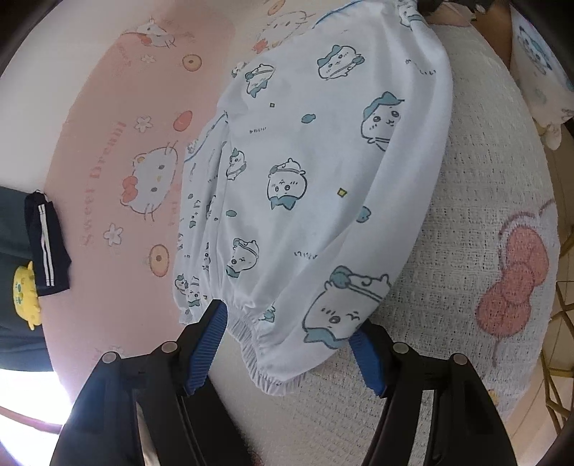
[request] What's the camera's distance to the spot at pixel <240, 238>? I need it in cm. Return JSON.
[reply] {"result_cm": 18.8}
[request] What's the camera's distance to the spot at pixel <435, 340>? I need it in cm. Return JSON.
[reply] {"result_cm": 8.5}
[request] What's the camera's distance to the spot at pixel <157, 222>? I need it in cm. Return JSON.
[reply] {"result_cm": 40.0}
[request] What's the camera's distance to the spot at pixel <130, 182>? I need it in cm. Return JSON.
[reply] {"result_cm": 39.3}
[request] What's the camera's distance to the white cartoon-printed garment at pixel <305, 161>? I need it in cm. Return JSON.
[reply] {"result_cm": 13.9}
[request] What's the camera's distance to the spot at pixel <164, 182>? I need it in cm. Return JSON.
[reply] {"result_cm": 40.3}
